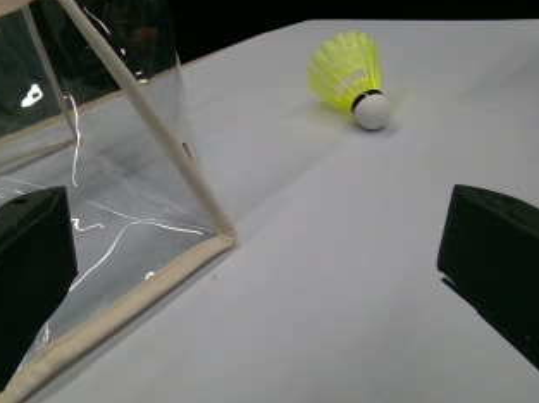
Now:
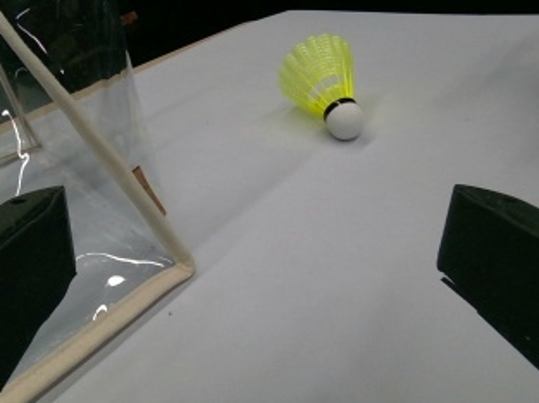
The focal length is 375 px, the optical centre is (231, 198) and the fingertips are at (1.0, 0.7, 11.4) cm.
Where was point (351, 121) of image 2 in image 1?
[378, 111]
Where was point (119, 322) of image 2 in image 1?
[169, 283]
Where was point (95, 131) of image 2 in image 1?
[156, 113]
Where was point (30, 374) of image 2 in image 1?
[79, 331]
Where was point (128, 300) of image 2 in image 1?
[176, 264]
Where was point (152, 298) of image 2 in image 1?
[198, 263]
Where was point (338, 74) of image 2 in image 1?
[365, 69]
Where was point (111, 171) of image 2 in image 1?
[165, 148]
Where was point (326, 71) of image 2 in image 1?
[353, 65]
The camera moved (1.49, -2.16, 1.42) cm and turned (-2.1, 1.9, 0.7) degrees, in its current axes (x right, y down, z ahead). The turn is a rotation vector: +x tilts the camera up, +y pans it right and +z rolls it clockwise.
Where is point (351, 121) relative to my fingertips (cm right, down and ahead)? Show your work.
In image 1: (378, 111)
Lens distortion: small
Corrected for the turn = (378, 111) rotated by (2.1, -1.9, -0.7) degrees = (364, 96)
Parallax in y = 96 - 121 = -25 px
Pixels from centre = 96 - 198 = -102 px
Depth = (focal length · move down - pixels from centre · move ahead) / parallax = (375 · (-2.16) - (-102) · 1.42) / (-25) = (-810 - (-144.84)) / (-25) = -665.16 / (-25) = 26.6 cm
Right of the camera = (x - centre x) · depth / focal length = (351 - 231) · 26.6 / 375 = 8.5 cm
Down from the camera = (y - centre y) · depth / focal length = (121 - 198) · 26.6 / 375 = -5.5 cm
Offset = (right, down, depth) - fingertips = (8.5, -5.5, 26.6) - (1.0, 0.7, 11.4) = (7.5, -6.2, 15.2) cm
Is that point where the fingertips would close? no
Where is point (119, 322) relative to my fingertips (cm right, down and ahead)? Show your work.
In image 1: (169, 283)
Lens distortion: small
Corrected for the turn = (169, 283) rotated by (2.1, -1.9, -0.7) degrees = (158, 270)
Parallax in y = 270 - 322 = -52 px
Pixels from centre = 270 - 198 = 72 px
Depth = (focal length · move down - pixels from centre · move ahead) / parallax = (375 · (-2.16) - 72 · 1.42) / (-52) = (-810 - 102.24) / (-52) = -912.24 / (-52) = 17.5 cm
Right of the camera = (x - centre x) · depth / focal length = (119 - 231) · 17.5 / 375 = -5.2 cm
Down from the camera = (y - centre y) · depth / focal length = (322 - 198) · 17.5 / 375 = 5.8 cm
Offset = (right, down, depth) - fingertips = (-5.2, 5.8, 17.5) - (1.0, 0.7, 11.4) = (-6.2, 5.1, 6.1) cm
Is that point where the fingertips would close? no
